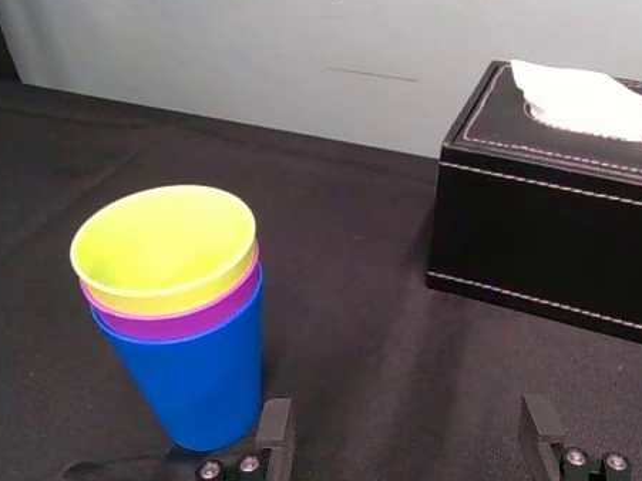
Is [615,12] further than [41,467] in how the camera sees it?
Yes

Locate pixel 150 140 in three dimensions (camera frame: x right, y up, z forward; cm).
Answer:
(-14.3, 8.5, 48.6)

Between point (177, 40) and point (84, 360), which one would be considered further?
point (177, 40)

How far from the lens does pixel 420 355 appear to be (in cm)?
28.9

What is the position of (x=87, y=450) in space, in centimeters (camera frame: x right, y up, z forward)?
(-10.3, -9.3, 25.6)

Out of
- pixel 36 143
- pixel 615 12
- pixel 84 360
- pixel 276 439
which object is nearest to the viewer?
pixel 276 439

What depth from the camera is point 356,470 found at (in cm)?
24.1

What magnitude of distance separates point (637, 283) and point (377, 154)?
23.7 centimetres

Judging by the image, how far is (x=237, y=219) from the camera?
21.9cm

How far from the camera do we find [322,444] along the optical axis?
9.90 inches

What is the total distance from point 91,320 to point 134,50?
632 millimetres

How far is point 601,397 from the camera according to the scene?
26.1 cm

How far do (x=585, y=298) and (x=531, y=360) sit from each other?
1.74 inches

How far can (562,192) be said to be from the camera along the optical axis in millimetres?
255

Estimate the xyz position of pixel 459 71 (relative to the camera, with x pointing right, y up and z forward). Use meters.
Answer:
(0.164, 0.200, 0.652)

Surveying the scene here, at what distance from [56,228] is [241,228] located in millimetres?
227

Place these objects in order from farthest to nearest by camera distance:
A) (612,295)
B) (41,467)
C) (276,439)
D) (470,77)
(470,77) → (612,295) → (41,467) → (276,439)

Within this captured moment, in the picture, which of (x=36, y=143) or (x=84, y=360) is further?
(x=36, y=143)

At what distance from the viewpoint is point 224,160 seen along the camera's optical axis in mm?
454

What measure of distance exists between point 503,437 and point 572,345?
7.3 cm

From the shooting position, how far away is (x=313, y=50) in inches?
28.30

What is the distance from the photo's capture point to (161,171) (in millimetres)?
445

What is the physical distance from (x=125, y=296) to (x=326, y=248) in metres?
0.19
